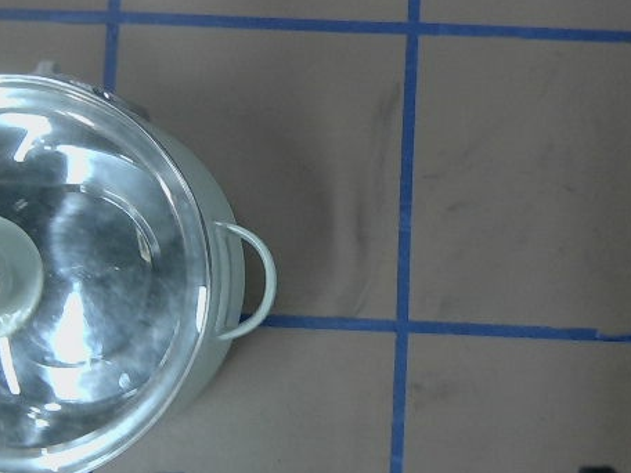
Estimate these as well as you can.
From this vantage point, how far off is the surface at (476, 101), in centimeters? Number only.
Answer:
49.7
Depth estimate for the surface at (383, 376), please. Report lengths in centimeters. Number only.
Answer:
49.5
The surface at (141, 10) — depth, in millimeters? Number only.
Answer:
506
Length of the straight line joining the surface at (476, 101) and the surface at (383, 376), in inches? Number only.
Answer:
8.9
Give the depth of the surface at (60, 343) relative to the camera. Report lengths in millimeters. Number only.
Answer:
384
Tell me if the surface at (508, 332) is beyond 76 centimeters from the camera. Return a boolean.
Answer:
False
